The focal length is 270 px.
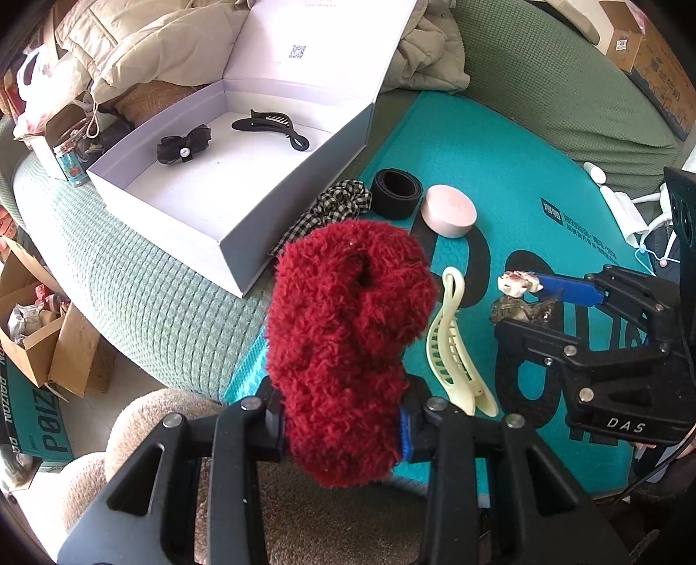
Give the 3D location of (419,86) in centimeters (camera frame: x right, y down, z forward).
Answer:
(14.8, -38.0, 41.0)

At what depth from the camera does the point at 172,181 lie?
23.1 cm

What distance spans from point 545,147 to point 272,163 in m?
0.563

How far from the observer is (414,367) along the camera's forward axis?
0.165 meters

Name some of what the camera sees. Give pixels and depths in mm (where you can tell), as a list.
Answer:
- white box (243, 182): 235 mm
- teal mat (500, 165): 313 mm
- checked scrunchie (330, 208): 191 mm
- fluffy red scrunchie (348, 334): 88 mm
- pink round case (448, 211): 214 mm
- black band (396, 194)

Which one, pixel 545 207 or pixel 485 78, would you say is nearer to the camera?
pixel 545 207

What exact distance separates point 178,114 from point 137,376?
598 millimetres

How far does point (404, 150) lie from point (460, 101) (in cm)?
30.9

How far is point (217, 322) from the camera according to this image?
0.559 feet

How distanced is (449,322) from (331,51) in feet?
1.006

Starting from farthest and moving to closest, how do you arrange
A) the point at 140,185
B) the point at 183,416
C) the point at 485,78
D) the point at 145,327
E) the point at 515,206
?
1. the point at 485,78
2. the point at 515,206
3. the point at 140,185
4. the point at 145,327
5. the point at 183,416

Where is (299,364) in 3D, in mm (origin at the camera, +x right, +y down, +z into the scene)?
(-15, 28, 84)

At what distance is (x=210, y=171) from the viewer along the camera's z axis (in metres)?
0.241

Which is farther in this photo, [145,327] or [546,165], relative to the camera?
[546,165]

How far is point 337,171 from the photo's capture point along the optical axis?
247 millimetres

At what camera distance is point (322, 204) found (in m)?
0.191

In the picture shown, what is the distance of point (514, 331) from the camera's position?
0.417 ft

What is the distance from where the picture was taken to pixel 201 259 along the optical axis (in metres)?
0.164
